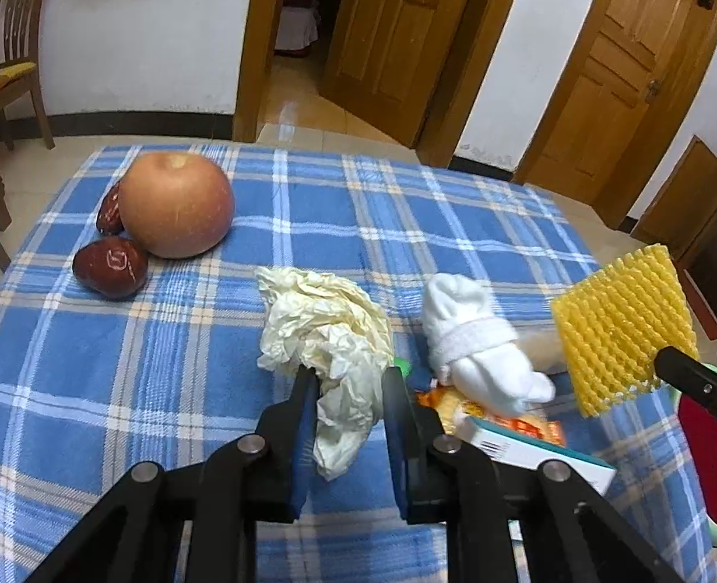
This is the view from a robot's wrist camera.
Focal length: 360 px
What depth does the camera see point (369, 60) at? about 166.6 cm
Give the range difference of point (626, 75) relative to point (384, 210). about 100.5 cm
The blue plaid table at (126, 394) further away than point (246, 80)? no
Under 30 cm from the camera, point (99, 470)? yes
How far from the camera would you say point (295, 544) is? about 12.5 cm
So how far is point (99, 470) from point (626, 75)? about 238.9 cm
